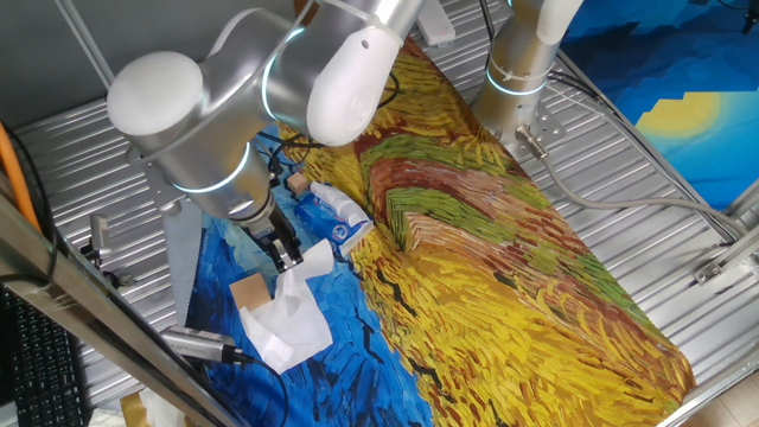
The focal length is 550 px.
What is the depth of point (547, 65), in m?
1.050
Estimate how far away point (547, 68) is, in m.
1.057
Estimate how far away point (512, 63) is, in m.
1.043
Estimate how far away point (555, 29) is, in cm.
95.5
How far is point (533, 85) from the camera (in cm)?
108.5
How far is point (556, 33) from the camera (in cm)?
97.5
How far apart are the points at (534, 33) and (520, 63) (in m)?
0.074
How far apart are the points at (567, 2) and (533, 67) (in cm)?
15.1
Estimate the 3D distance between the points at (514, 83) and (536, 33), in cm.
12.9
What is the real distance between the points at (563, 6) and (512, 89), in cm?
21.5
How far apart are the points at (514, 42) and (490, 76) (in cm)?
12.0
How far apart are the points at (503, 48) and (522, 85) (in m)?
0.089
